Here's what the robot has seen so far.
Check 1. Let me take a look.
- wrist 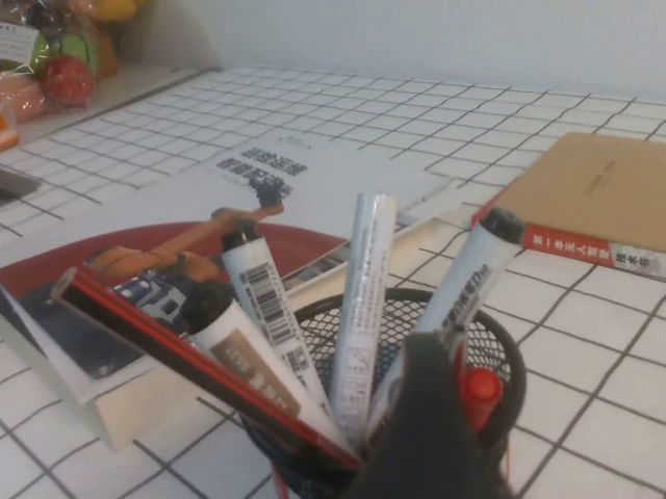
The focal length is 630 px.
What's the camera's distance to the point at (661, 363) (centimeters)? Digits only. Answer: 32.5
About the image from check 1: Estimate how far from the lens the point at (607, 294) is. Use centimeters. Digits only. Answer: 38.0
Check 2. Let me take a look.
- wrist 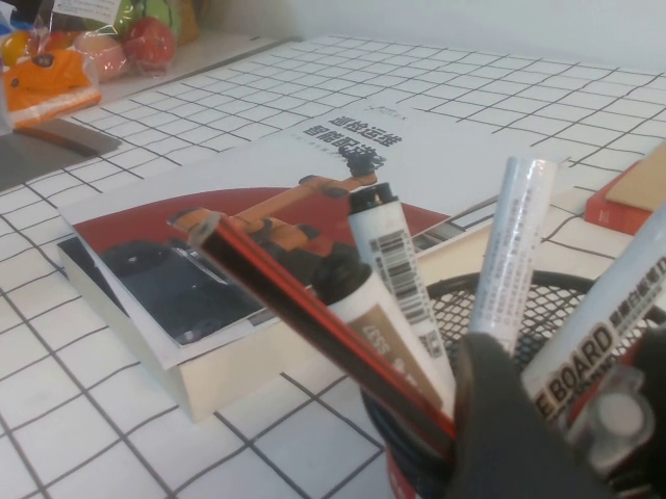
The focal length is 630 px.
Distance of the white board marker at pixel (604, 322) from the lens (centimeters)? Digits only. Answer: 17.4
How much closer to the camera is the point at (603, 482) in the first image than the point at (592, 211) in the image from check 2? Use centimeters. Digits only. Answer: 14.4
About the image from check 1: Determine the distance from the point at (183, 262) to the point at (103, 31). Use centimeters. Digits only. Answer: 86.3
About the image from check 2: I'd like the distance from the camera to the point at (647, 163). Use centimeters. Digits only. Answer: 43.2
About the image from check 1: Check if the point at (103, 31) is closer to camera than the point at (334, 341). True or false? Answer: false
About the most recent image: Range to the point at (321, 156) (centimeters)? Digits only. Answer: 46.2
